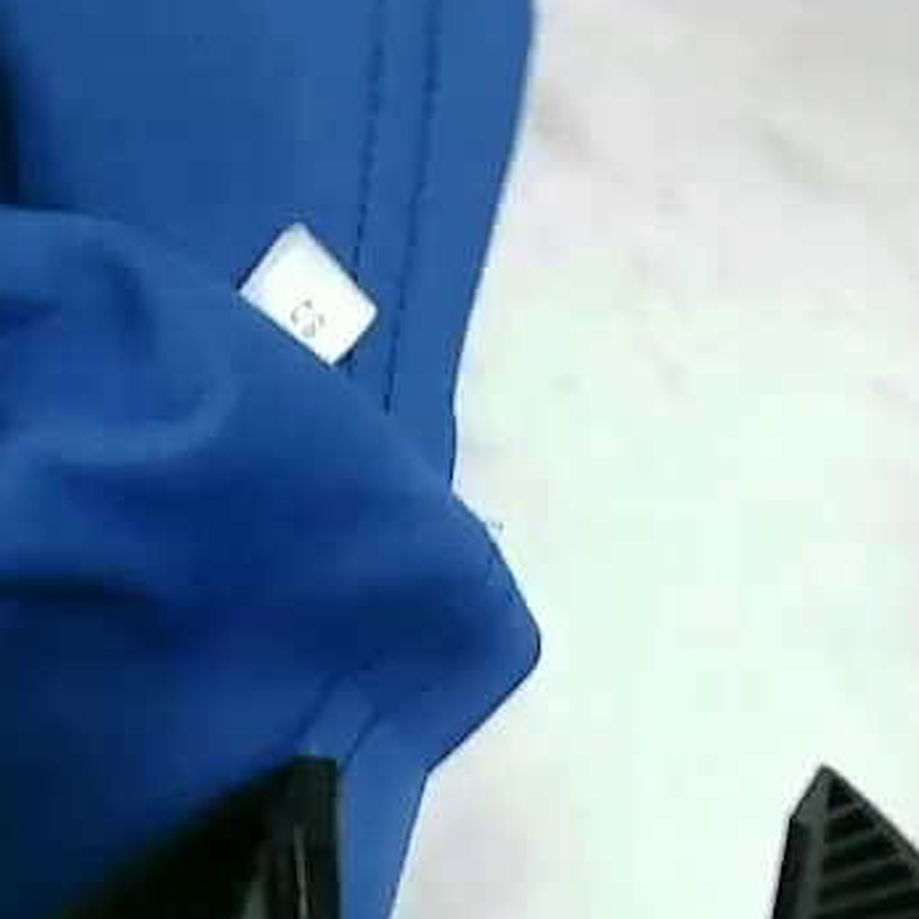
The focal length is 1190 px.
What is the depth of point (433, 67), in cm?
15.7
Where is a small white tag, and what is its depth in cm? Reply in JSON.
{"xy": [308, 290], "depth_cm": 16.3}
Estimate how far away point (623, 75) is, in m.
0.16
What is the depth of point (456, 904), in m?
0.21
